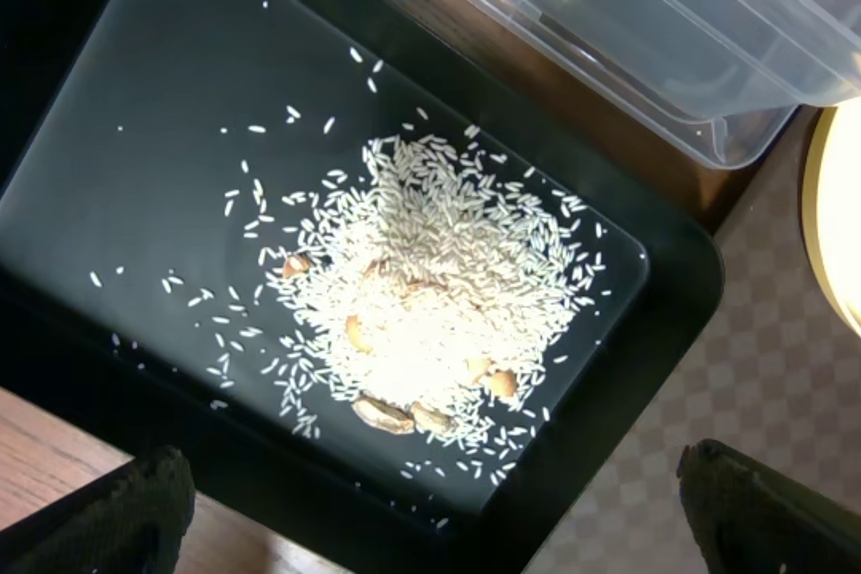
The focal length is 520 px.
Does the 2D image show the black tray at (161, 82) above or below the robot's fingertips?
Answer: above
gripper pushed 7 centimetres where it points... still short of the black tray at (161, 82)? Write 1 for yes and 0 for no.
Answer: 1
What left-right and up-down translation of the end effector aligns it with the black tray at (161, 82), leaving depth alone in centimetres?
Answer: 10.7 centimetres to the left, then 5.6 centimetres up
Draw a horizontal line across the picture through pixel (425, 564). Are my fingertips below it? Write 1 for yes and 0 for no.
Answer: 0
